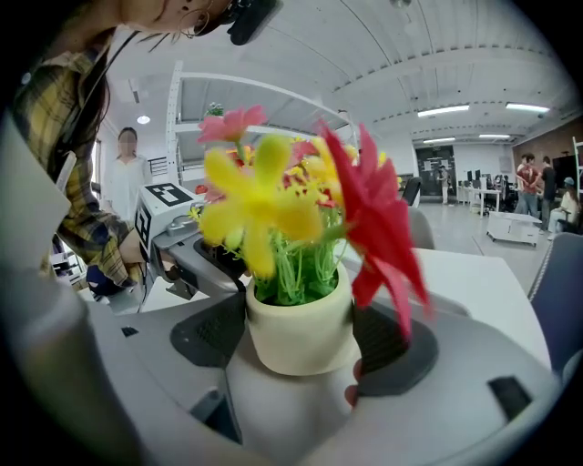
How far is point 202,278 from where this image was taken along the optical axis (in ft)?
0.340

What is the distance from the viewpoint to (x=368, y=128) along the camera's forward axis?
364.3 cm

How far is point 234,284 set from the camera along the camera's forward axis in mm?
107

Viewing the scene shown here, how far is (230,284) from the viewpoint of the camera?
10.5cm
